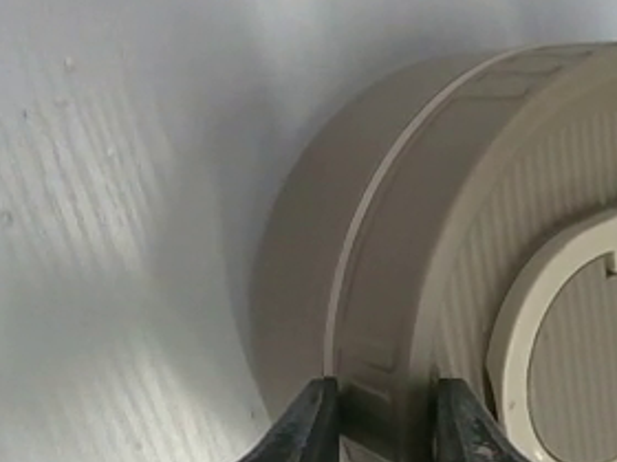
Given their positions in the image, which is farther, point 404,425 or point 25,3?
point 25,3

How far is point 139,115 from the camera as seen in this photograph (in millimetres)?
170

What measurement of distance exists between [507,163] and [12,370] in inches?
3.83

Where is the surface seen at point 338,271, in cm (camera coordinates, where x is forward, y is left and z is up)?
(14.9, -0.5, -0.7)

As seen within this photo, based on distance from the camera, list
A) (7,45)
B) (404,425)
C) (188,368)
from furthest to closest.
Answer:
(188,368) → (7,45) → (404,425)

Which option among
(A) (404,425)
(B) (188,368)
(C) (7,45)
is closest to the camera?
(A) (404,425)

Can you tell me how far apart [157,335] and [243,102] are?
0.166ft

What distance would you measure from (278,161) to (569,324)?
7.0cm

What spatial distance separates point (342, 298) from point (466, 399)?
30mm

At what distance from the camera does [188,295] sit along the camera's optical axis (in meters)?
0.178

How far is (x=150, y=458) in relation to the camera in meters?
0.178

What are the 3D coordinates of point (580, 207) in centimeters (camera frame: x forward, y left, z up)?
(15.4, -5.0, 0.4)

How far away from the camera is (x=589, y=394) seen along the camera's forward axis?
6.18 inches

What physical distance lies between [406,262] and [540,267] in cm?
2.6

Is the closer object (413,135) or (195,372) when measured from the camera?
(413,135)

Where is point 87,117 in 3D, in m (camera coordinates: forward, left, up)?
(0.165, 0.040, 0.021)

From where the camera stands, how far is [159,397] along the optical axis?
178 millimetres

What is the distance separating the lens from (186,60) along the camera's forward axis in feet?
0.567

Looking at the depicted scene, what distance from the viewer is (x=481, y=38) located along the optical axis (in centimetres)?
20.8

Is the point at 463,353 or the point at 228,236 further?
the point at 228,236

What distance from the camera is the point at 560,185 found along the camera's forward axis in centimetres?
15.1

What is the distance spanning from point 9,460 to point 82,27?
0.081m

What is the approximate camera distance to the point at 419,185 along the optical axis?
0.143 metres
